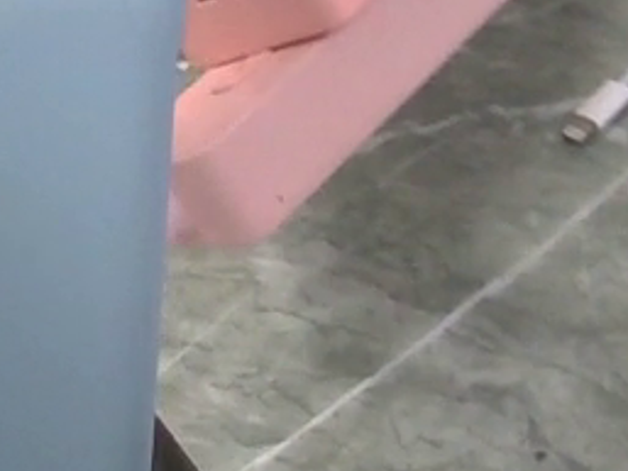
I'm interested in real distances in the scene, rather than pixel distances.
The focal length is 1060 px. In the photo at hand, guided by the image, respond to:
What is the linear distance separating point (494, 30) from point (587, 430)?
128 mm

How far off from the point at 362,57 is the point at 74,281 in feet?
0.595

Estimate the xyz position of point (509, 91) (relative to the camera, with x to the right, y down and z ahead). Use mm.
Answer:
(55, -42, 338)

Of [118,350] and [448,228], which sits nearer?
[118,350]

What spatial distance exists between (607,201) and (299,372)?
0.315 feet

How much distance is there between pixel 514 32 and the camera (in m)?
0.348

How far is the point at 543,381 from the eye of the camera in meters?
0.297

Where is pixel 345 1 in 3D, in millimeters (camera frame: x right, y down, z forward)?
(5, -50, 239)

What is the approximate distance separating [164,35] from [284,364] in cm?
23.7

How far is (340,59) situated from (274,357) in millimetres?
97

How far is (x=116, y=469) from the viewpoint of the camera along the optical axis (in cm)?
8.5

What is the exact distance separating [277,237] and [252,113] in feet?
0.319

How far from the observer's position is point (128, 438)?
0.279 ft

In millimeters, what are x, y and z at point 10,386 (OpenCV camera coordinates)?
(-24, 12, 80)

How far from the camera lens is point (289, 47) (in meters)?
0.247

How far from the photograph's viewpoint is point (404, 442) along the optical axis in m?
0.293

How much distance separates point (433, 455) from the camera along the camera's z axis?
0.291 meters

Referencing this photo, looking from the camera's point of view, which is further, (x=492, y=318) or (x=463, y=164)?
(x=463, y=164)

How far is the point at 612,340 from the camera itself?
30.0 centimetres

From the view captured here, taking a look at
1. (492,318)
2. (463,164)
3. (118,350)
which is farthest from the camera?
(463,164)

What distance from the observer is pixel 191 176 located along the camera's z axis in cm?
22.9

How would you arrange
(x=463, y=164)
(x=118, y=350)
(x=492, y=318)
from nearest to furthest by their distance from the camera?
(x=118, y=350), (x=492, y=318), (x=463, y=164)

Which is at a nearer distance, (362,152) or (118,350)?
(118,350)
